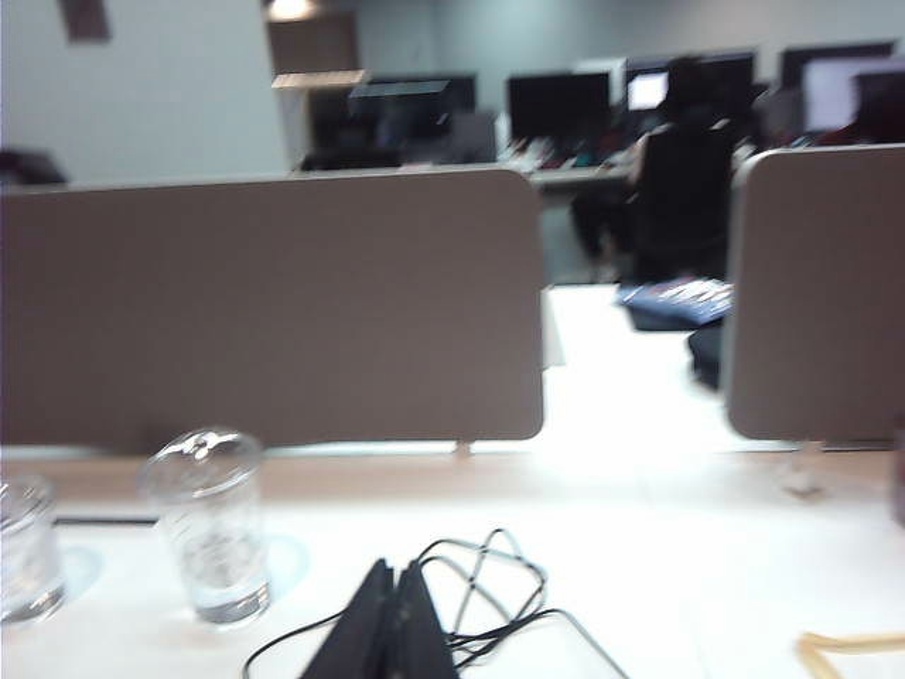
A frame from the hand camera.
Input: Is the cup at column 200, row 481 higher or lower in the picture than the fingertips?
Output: Higher
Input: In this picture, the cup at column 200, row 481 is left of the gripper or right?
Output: Left
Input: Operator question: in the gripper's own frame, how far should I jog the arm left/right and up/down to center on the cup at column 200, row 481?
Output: 197 millimetres left and 271 millimetres down
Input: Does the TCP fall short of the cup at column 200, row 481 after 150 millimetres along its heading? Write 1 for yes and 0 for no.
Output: 1
